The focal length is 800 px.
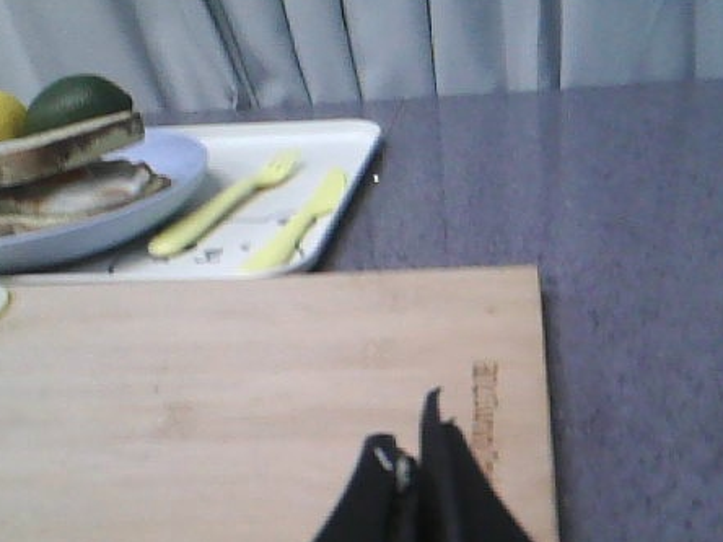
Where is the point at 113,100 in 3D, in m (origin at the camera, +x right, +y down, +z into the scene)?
(-0.195, -0.134, 0.644)

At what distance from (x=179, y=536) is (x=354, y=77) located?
558 millimetres

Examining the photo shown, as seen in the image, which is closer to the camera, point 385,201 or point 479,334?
point 479,334

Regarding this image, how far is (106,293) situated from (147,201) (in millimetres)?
82

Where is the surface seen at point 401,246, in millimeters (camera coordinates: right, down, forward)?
(23, -14, 462)

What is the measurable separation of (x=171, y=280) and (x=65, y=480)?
148 mm

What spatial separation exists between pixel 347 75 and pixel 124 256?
33.6cm

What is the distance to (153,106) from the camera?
31.81 inches

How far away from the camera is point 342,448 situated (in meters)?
0.29

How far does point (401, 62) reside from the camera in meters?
0.73

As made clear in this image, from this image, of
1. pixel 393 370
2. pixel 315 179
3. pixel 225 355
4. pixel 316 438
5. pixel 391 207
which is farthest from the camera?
pixel 315 179

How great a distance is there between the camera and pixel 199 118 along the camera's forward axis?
76.8 centimetres

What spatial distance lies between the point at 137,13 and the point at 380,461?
75.0cm

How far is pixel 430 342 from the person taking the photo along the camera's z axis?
341 mm

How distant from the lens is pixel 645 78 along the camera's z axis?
70.0cm

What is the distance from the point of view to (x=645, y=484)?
27.4 centimetres

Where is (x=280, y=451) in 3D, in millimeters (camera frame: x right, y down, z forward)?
(-29, 65, 290)

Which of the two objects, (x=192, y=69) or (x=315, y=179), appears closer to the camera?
(x=315, y=179)

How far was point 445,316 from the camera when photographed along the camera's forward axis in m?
0.36

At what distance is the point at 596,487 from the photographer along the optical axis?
275mm

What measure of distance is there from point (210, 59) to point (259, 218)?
1.000ft

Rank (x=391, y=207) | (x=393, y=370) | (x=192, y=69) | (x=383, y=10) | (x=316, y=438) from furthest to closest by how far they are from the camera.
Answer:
(x=192, y=69)
(x=383, y=10)
(x=391, y=207)
(x=393, y=370)
(x=316, y=438)

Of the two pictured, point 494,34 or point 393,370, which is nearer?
point 393,370
